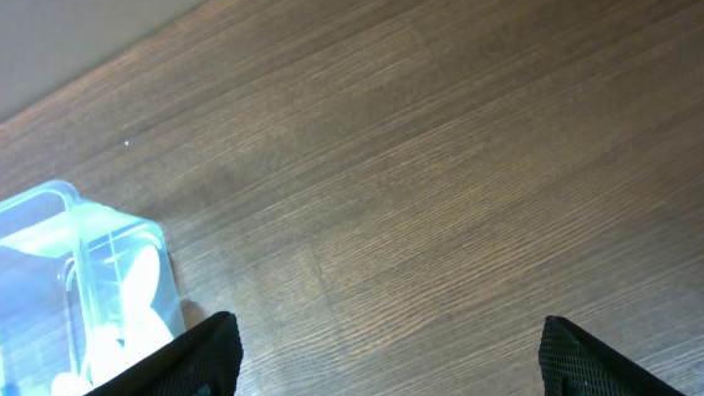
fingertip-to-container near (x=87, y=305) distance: 24.7 centimetres
